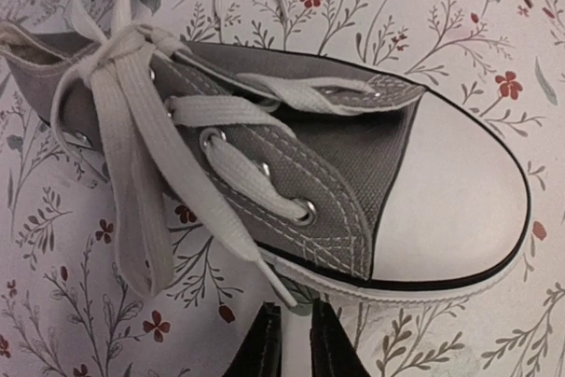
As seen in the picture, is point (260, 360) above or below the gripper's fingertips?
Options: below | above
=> below
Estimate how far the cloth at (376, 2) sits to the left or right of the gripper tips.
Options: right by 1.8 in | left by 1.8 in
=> right by 1.8 in
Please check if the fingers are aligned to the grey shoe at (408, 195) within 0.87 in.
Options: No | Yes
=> No
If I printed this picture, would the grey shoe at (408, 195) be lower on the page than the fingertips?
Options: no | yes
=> no
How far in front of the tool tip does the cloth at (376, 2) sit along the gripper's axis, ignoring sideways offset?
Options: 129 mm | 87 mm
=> 129 mm
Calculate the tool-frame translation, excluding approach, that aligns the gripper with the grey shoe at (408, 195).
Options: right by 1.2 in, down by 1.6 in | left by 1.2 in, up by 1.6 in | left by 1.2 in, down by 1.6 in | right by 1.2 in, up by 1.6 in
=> right by 1.2 in, up by 1.6 in
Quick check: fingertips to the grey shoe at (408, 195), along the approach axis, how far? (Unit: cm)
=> 1.0 cm.
